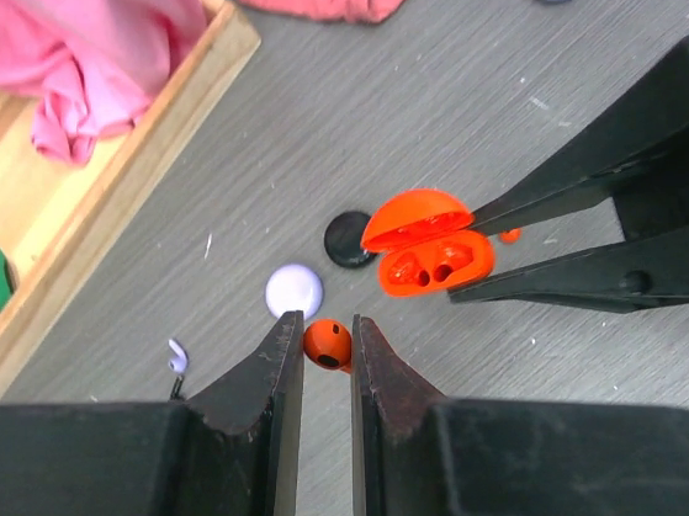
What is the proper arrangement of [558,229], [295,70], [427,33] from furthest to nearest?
[295,70] → [427,33] → [558,229]

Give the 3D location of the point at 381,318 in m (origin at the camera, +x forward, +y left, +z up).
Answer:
(0.393, -0.030, -0.049)

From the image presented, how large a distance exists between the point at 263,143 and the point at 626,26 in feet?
1.035

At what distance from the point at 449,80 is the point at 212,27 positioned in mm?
215

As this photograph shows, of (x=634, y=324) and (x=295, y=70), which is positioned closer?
(x=634, y=324)

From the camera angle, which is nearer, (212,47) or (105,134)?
(212,47)

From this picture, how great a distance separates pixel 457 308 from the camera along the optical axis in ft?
1.240

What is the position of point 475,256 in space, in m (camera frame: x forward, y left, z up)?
(0.190, -0.051, 0.000)

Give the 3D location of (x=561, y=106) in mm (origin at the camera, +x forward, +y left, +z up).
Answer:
(388, -171, 120)

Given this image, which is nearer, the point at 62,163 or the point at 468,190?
the point at 468,190

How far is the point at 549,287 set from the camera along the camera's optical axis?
0.591 ft

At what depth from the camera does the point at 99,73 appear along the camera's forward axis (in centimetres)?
47.1

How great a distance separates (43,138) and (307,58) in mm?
270

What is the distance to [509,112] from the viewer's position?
0.398 metres

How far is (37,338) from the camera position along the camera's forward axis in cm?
47.5

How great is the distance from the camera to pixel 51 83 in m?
0.501

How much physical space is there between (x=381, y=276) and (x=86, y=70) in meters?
0.456

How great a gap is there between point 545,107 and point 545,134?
0.023 metres

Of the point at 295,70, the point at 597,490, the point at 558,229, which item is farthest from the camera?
the point at 295,70

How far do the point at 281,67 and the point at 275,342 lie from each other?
411 mm

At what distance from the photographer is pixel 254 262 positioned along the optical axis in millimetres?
434

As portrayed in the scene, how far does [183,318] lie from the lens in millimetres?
443

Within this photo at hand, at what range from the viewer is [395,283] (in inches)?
8.14
